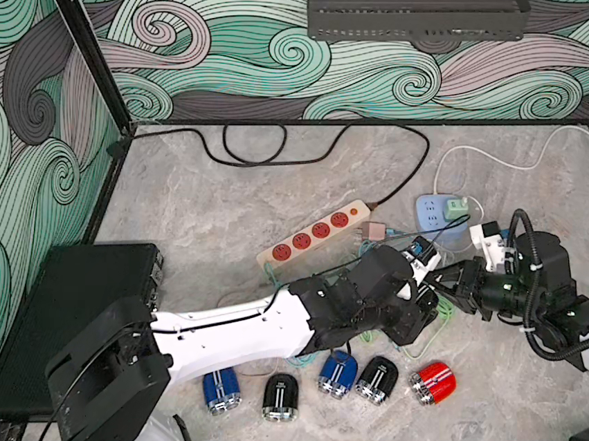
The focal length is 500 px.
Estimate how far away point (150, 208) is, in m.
1.078
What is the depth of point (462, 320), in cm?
91.6
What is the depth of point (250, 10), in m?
1.047
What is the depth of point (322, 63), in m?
1.158
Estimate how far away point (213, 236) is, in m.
1.030
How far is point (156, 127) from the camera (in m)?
1.248
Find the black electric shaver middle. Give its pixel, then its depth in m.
(378, 377), 0.820 m
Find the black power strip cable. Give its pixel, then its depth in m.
(245, 142), 1.208 m
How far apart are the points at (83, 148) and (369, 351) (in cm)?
74.3
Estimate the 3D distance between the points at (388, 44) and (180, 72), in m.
0.481
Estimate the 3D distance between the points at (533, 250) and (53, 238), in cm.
87.7
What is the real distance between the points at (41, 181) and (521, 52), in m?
1.029
